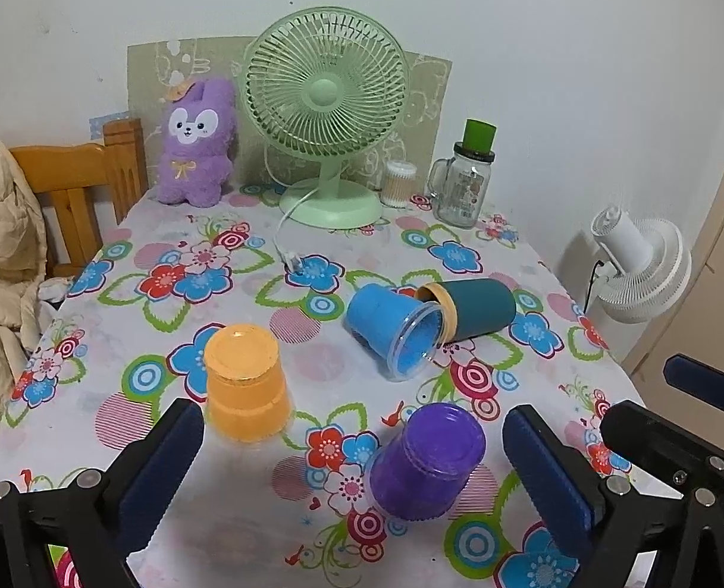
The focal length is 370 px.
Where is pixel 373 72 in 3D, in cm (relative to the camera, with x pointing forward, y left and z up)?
(38.9, -1.6, 27.0)

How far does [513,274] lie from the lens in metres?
0.524

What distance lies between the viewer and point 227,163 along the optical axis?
0.557 meters

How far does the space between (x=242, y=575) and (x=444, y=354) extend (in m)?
0.283

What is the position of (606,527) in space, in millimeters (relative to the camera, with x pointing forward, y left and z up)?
(52, -52, -48)

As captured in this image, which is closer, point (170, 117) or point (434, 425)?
point (434, 425)

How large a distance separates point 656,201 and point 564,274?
15.68 inches

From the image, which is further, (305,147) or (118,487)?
(305,147)

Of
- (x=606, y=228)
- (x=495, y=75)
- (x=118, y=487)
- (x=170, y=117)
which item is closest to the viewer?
(x=118, y=487)

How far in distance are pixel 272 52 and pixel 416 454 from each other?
17.60 inches

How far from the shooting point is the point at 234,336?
0.810 feet

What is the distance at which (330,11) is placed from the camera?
1.116 feet

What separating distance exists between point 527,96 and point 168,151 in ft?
2.252

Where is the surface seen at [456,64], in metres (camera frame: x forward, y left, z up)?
(0.567, -0.179, 0.425)

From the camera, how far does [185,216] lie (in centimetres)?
53.1

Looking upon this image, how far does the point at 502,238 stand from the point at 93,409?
65.3cm

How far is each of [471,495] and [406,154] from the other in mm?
601

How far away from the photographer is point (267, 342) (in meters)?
0.247

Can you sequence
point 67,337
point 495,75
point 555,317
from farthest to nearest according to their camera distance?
point 495,75 → point 555,317 → point 67,337

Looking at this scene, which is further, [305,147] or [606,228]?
[606,228]

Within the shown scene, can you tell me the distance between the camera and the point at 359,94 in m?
0.401

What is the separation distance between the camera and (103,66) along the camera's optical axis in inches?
17.62

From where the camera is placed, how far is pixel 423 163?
687mm
